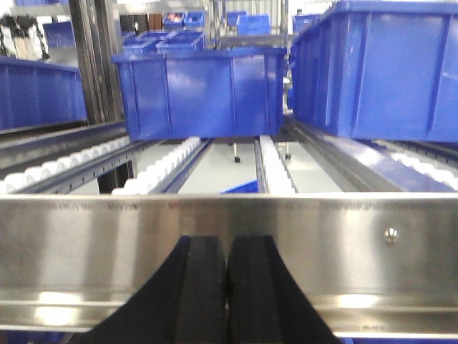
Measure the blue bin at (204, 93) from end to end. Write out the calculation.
Physical span ≈ 31.6 cm
Edge pixels: (123, 99), (282, 89)
Apparent span = √((282 − 123)² + (99 − 89)²) = 159 px
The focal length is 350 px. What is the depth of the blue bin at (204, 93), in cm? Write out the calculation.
Depth = focal length × physical span ÷ apparent span = 350 × 31.6 ÷ 159 = 69.6 cm
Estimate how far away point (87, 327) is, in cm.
23.9
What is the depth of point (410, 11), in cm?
42.8
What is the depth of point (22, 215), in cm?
24.2
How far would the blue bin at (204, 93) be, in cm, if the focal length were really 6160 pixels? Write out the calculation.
Depth = focal length × physical span ÷ apparent span = 6160 × 31.6 ÷ 159 = 1224.3 cm
